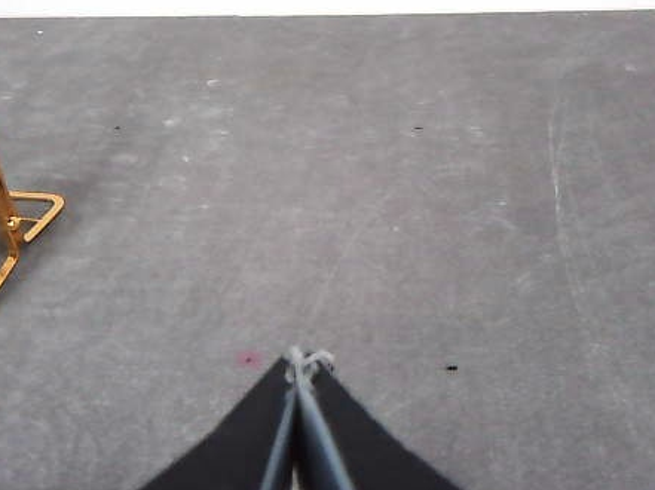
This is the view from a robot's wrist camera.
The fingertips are 11 cm off the work surface.
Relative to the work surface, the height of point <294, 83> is 0 cm.
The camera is 21 cm above the work surface.
